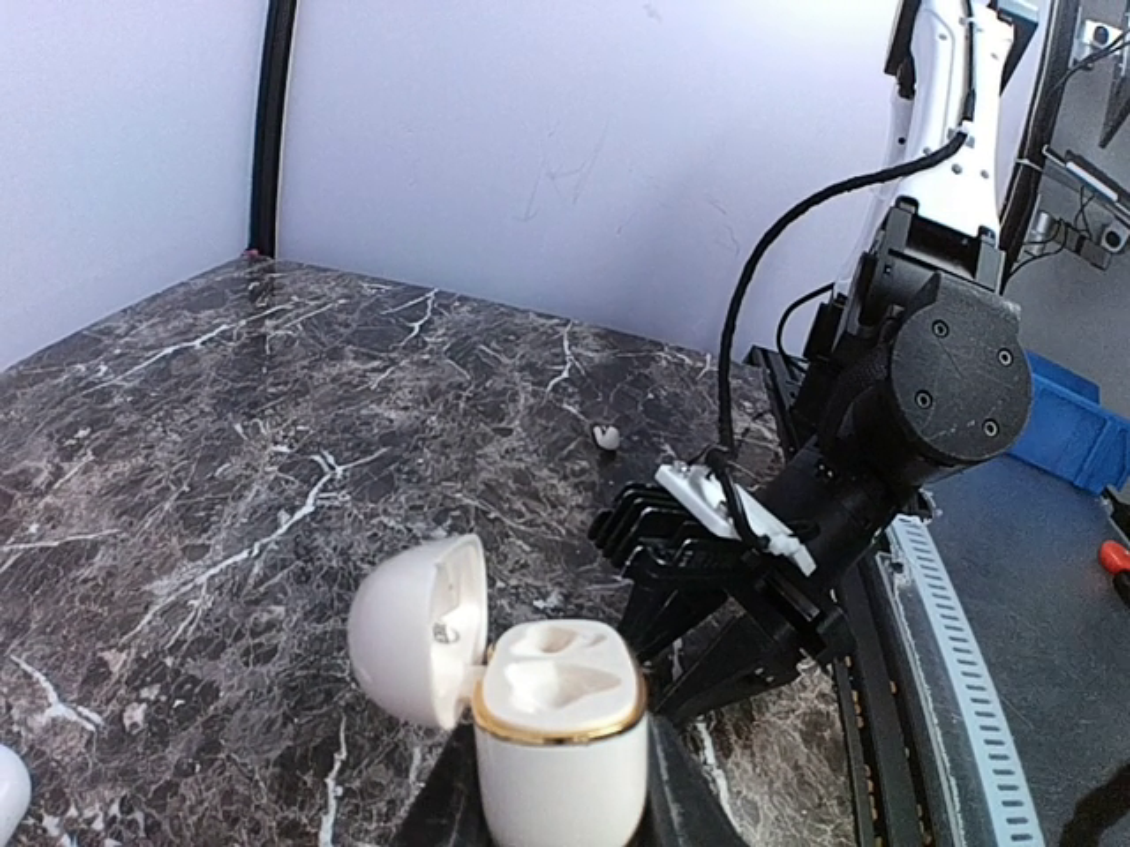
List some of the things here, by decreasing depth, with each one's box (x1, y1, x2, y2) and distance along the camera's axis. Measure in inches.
1. white rounded object: [348, 535, 487, 729], 2.7 in
2. white rounded object: [475, 715, 648, 847], 2.4 in

